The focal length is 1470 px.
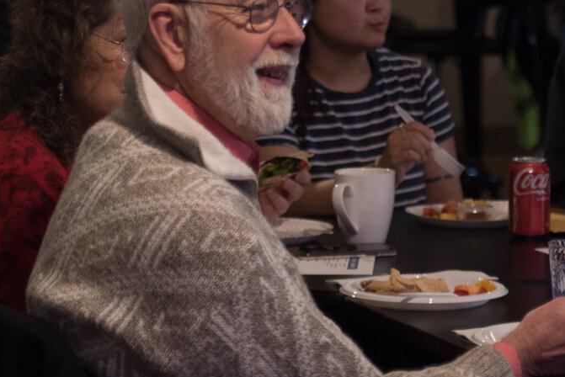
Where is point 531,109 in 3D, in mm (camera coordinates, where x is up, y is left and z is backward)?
(342, -1080, -6419)

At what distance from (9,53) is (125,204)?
64 centimetres

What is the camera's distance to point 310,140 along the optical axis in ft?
9.11

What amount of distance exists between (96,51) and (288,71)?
0.41 meters

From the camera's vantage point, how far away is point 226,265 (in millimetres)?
1251

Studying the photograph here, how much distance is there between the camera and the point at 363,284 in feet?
6.04

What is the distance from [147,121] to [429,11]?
251 inches

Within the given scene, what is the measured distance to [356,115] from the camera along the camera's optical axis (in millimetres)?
2815

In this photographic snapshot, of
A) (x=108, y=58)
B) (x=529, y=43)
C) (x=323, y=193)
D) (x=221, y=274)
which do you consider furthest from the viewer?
(x=529, y=43)

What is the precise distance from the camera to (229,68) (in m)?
1.40

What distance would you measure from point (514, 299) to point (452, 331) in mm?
173

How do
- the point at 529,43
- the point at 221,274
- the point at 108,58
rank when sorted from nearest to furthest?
the point at 221,274 < the point at 108,58 < the point at 529,43

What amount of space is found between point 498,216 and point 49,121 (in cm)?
81

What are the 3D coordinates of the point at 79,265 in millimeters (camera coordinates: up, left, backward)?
(-68, 180, -1302)

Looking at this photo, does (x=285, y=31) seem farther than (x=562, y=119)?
No

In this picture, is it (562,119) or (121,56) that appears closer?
(121,56)

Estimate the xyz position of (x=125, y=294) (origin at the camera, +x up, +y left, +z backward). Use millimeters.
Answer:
(-91, 136, -1270)

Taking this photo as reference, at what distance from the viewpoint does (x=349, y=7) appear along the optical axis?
278cm

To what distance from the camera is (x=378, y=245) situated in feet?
7.00

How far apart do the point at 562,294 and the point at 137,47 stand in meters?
0.61

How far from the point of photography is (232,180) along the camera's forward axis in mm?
1360

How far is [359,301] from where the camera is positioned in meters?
1.79

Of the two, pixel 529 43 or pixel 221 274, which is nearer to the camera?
pixel 221 274
